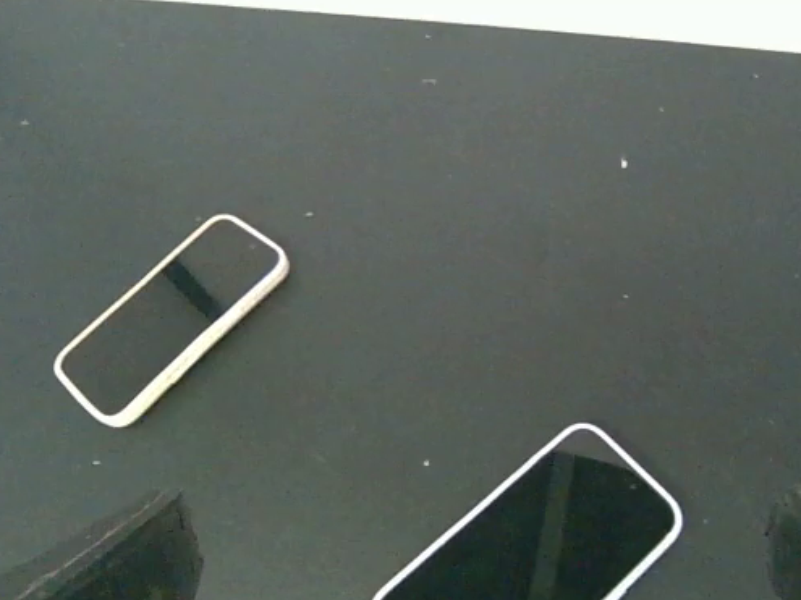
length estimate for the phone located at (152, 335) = 6 inches.
